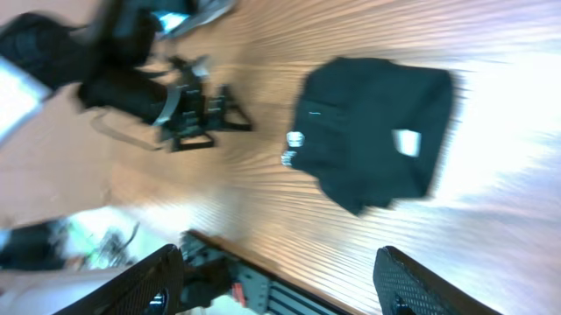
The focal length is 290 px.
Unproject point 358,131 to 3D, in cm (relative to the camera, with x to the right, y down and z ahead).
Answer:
(10.5, -3.2, 37.0)

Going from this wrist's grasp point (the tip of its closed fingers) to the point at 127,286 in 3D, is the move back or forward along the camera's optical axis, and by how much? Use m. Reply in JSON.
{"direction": "back", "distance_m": 0.030}

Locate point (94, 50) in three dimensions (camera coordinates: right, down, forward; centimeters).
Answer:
(-18.6, -10.7, 28.5)

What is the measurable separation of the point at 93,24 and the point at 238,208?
372 mm

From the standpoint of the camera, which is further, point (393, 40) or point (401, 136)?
point (393, 40)

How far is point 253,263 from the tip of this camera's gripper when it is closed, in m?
0.468

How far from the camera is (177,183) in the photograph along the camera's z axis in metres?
0.674

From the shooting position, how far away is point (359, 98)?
14.31 inches

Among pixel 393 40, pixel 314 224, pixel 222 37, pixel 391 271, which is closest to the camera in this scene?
pixel 391 271

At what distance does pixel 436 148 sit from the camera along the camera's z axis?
13.59 inches

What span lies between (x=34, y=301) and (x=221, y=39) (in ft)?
1.683

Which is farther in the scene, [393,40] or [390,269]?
[393,40]

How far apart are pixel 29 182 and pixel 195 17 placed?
1.994 ft

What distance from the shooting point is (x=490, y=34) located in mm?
329

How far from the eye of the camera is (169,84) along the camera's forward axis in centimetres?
36.2

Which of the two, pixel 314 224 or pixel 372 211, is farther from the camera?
pixel 314 224

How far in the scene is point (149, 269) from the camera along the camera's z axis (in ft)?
0.241

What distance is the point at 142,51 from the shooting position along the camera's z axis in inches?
12.91

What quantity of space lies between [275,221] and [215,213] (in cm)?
15.6

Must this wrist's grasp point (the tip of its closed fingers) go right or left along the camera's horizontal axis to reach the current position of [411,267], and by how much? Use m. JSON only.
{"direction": "right", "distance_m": 0.035}

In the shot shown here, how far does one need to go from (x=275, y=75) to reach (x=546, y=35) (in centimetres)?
35.7

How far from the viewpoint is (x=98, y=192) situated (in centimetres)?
88.5

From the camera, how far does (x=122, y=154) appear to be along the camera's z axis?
0.845 m

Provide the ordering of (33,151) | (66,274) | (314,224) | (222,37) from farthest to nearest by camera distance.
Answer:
(33,151), (222,37), (314,224), (66,274)

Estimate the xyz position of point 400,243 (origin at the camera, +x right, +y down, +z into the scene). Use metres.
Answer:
(0.165, 0.118, 0.382)

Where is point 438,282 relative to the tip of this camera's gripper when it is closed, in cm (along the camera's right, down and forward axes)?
(3.8, -0.5, -2.9)

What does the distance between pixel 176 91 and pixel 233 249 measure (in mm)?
337
